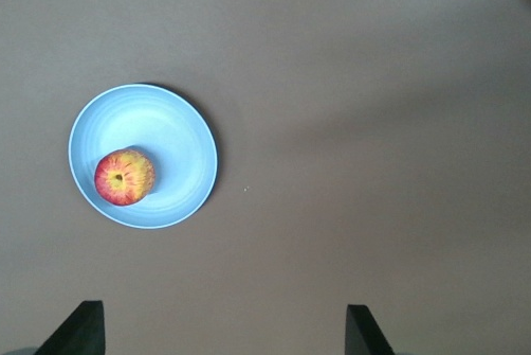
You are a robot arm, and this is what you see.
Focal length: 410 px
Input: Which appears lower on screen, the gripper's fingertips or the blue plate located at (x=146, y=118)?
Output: the gripper's fingertips
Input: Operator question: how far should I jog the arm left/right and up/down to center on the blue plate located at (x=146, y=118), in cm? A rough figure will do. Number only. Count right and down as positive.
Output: [-13, -10]
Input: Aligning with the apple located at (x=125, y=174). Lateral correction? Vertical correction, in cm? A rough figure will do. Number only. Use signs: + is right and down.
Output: [-15, -3]
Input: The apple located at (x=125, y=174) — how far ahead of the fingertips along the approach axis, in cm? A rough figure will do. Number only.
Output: 35
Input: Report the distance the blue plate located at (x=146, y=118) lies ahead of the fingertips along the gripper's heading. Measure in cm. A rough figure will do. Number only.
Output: 39
